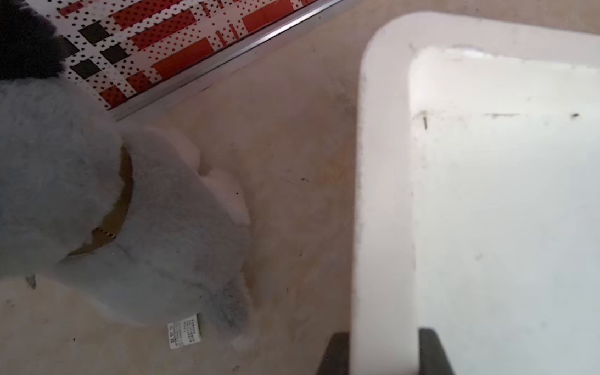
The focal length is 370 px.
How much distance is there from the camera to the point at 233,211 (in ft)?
1.141

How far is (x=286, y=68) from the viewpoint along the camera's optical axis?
0.444m

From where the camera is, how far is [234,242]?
0.339m

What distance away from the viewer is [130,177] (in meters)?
0.286

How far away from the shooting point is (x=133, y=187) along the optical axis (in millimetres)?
287

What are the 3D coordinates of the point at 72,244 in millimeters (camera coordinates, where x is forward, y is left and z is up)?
(257, 128, -28)

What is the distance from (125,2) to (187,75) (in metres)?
0.096

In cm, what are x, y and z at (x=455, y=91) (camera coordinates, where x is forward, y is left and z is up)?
(12.2, -5.6, 3.2)

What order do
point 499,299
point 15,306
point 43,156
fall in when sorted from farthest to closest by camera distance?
point 15,306
point 43,156
point 499,299

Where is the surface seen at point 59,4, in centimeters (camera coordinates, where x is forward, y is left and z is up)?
(37.3, 21.1, 15.7)

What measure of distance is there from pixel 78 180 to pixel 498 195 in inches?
8.75

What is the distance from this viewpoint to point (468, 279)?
114 millimetres

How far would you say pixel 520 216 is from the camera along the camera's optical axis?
0.118 metres

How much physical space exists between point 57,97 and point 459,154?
0.219 meters

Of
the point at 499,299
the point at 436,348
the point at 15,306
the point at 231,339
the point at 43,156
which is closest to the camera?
the point at 436,348

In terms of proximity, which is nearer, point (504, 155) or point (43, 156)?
point (504, 155)

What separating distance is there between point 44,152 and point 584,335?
253 mm

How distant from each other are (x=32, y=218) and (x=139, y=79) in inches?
11.73

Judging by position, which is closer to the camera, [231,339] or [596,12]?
[231,339]

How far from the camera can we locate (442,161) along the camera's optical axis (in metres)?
0.126

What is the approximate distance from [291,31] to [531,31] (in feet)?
1.266

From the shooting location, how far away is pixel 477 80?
11.7 cm

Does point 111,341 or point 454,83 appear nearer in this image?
point 454,83
